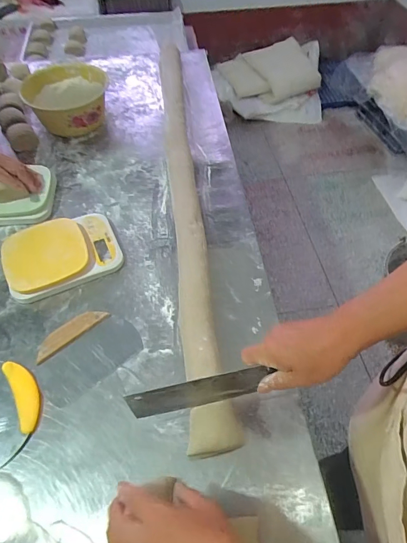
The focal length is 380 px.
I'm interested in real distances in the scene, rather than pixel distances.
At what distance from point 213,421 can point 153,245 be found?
0.34 meters

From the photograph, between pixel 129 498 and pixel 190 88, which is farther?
pixel 190 88

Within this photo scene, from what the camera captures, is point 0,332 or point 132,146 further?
point 132,146

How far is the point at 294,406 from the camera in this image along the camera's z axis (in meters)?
0.54

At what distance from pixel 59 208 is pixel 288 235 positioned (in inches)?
45.16

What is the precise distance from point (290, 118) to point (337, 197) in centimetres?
68.5

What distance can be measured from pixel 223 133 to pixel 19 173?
46.5 cm

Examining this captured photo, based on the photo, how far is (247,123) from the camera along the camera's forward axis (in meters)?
2.11

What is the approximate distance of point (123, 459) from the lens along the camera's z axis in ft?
1.66

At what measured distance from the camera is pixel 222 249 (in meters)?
0.70

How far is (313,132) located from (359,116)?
1.098 ft

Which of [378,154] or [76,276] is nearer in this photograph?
[76,276]

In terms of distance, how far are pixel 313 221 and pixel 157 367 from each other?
135.8 centimetres

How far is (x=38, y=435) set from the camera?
1.710 ft

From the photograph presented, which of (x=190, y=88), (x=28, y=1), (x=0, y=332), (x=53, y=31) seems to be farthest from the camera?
(x=28, y=1)

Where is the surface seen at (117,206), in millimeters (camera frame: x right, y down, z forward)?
(-178, -135, 782)

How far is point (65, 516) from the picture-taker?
0.47 m

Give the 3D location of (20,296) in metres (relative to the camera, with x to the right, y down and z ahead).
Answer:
(-0.310, 0.043, 0.639)

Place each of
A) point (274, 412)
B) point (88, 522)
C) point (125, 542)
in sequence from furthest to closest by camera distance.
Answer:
point (274, 412) → point (88, 522) → point (125, 542)

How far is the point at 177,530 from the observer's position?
0.35 meters

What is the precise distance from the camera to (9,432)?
20.50 inches

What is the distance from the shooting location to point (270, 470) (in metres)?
0.50

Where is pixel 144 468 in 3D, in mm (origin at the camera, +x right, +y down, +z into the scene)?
(-78, 260, 499)
